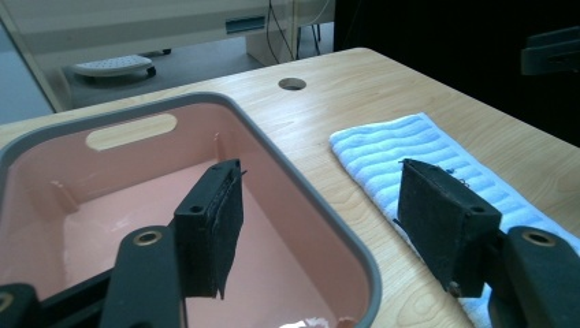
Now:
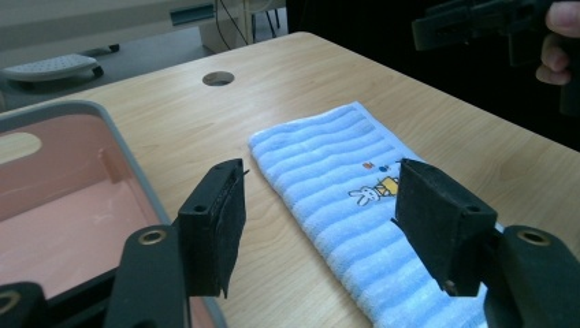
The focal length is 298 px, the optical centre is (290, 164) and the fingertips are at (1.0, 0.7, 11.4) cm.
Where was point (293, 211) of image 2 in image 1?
[375, 198]
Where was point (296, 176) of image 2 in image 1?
[375, 171]
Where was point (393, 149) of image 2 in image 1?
[457, 156]
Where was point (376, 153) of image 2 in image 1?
[443, 158]
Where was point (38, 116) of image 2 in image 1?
[180, 102]
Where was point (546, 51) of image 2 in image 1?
out of view
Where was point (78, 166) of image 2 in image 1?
[196, 145]
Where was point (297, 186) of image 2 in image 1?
[377, 178]
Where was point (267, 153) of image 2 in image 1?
[348, 150]
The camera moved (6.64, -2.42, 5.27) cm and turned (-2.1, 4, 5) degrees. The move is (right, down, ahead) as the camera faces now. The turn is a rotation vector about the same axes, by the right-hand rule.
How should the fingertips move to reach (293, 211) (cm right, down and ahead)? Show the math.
Match in image 1: (375, 198)
Lens distortion: small
With the camera's turn undone = (375, 198) rotated by (2.1, -4, -5) degrees = (355, 180)
Disparity in x = 355 - 293 = 62 px
Pixels from centre = 355 - 290 = 65 px
Depth = (focal length × move right - pixels from centre × move ahead) / disparity = (298 × 6.64 - 65 × 5.27) / 62 = (1978.72 - 342.55) / 62 = 1636.17 / 62 = 26.4 cm
Right of the camera = (x - centre x) × depth / focal length = (293 - 290) × 26.4 / 298 = 0.3 cm
Down from the camera = (y - centre y) × depth / focal length = (211 - 164) × 26.4 / 298 = 4.2 cm
From the fingertips = (right, down, depth) - fingertips = (0.3, 4.2, 26.4) - (1.0, 0.7, 11.4) = (-0.7, 3.5, 15.0) cm
Between the fingers? no
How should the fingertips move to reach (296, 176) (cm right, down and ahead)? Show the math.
Match in image 1: (375, 171)
Lens distortion: small
With the camera's turn undone = (375, 171) rotated by (2.1, -4, -5) degrees = (353, 154)
Disparity in x = 353 - 296 = 57 px
Pixels from centre = 353 - 290 = 63 px
Depth = (focal length × move right - pixels from centre × move ahead) / disparity = (298 × 6.64 - 63 × 5.27) / 57 = (1978.72 - 332.01) / 57 = 1646.71 / 57 = 28.9 cm
Right of the camera = (x - centre x) × depth / focal length = (296 - 290) × 28.9 / 298 = 0.6 cm
Down from the camera = (y - centre y) × depth / focal length = (176 - 164) × 28.9 / 298 = 1.2 cm
From the fingertips = (right, down, depth) - fingertips = (0.6, 1.2, 28.9) - (1.0, 0.7, 11.4) = (-0.4, 0.5, 17.5) cm
Between the fingers? no
